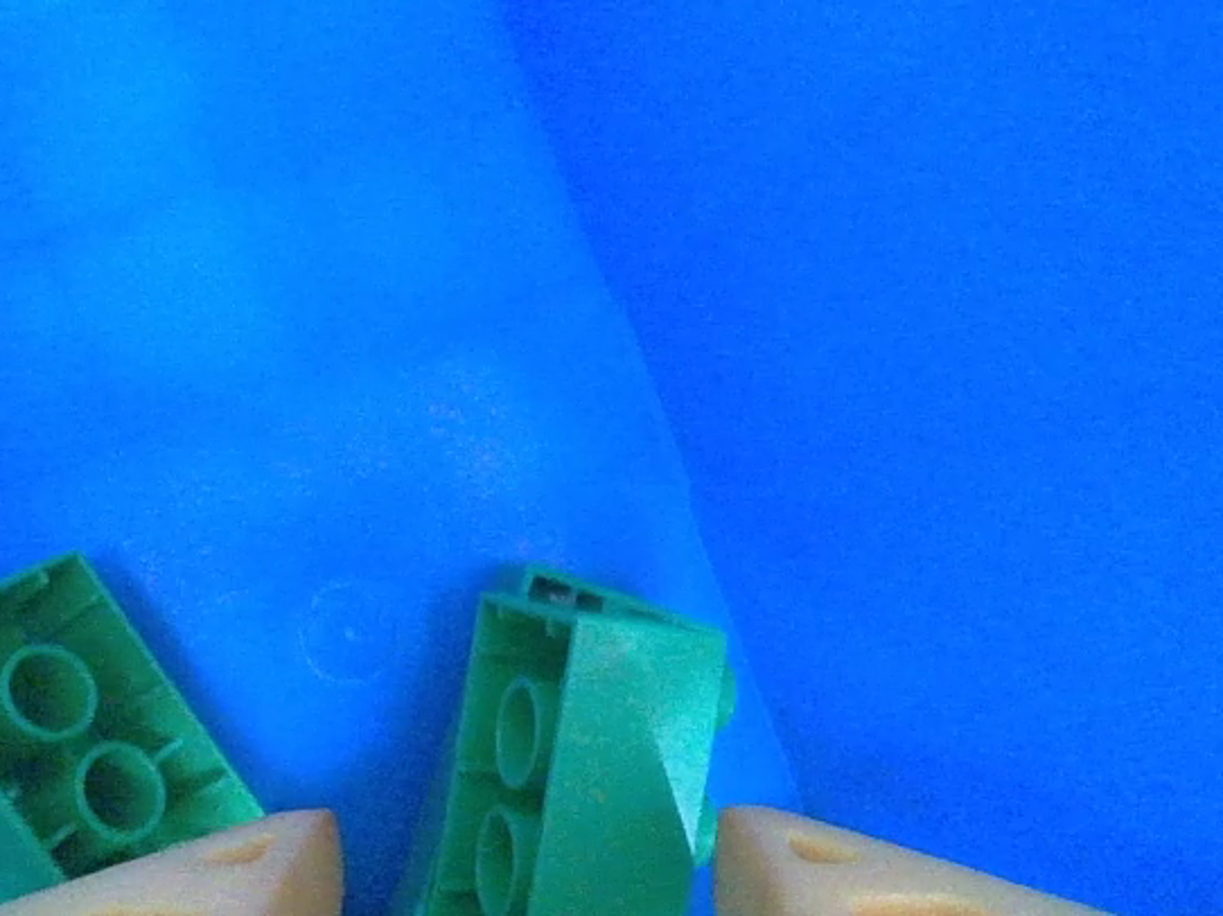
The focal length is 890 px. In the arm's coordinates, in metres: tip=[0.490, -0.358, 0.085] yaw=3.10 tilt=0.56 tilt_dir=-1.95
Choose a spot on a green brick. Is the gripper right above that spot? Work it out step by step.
Green brick: at (583, 851)
Where the gripper would land: (524, 857)
Gap right in the image ≈ 0.006 m
Gap up in the image ≈ 0.000 m
Image right, in the arm's axes = (cos(yaw), sin(yaw)) = (cos(3.10), sin(3.10)) = (-0.999, 0.042)
Image up, in the arm's axes = (-sin(yaw), cos(yaw)) = (-0.042, -0.999)
Move = gap right × image right + gap up × image up = 0.006 × (-0.999, 0.042) + 0.000 × (-0.042, -0.999) = (-0.006, 0.000) m
Goal = tip + move = (0.490, -0.358) + (-0.006, 0.000) = (0.484, -0.358) m
Distance to move = √((-0.006)² + 0.000²) = 0.006 m
Lined up (within 0.02 m)? 0.006 < 0.02, so yes
